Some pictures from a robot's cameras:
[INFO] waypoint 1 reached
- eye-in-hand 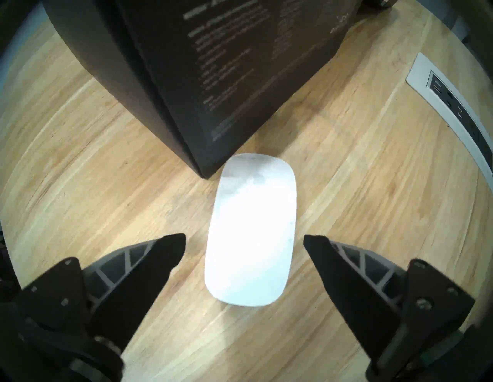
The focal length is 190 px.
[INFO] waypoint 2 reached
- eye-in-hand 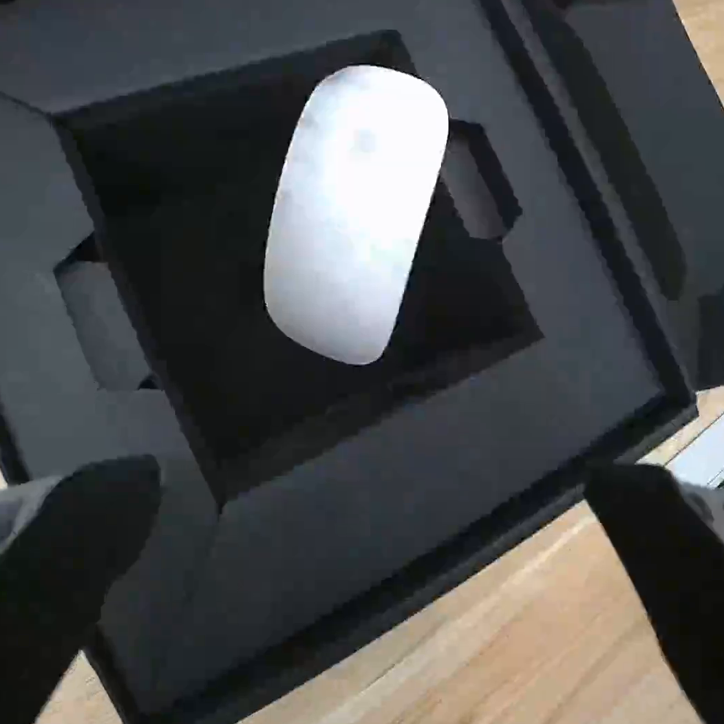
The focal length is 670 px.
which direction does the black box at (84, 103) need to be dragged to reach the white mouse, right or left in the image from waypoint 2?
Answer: Right.
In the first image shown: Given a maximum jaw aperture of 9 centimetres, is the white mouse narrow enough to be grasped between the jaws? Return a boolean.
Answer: True
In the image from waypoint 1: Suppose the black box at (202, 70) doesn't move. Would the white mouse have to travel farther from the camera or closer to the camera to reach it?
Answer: Closer.
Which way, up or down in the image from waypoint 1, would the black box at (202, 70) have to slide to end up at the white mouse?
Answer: Down.
